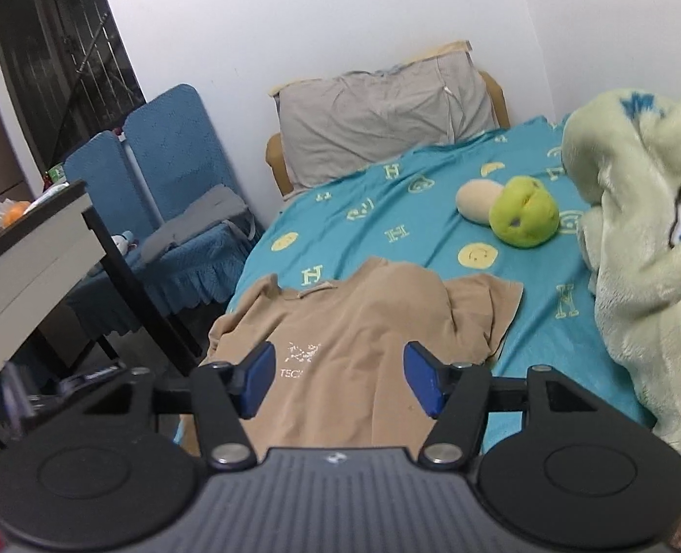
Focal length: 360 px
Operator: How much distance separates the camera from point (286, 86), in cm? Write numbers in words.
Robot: one hundred four centimetres
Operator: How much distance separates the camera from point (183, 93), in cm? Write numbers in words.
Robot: one hundred sixteen centimetres
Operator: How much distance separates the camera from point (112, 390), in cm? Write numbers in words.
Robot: eight centimetres
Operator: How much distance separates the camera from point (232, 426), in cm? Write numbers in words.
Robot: seven centimetres
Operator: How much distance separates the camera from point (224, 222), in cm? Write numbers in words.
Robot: one hundred seven centimetres
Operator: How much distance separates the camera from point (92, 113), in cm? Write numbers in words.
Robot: one hundred thirty-one centimetres
